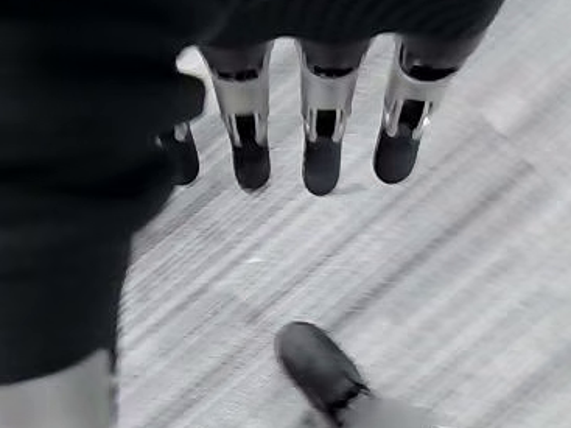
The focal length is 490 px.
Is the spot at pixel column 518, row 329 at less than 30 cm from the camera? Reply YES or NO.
NO
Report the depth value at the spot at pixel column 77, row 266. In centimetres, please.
7.0
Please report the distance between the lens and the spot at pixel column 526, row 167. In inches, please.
23.2
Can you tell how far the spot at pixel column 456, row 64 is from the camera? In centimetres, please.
11.9
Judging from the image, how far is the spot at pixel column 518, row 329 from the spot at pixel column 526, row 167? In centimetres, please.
18.8
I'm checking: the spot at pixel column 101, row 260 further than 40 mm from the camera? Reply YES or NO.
YES
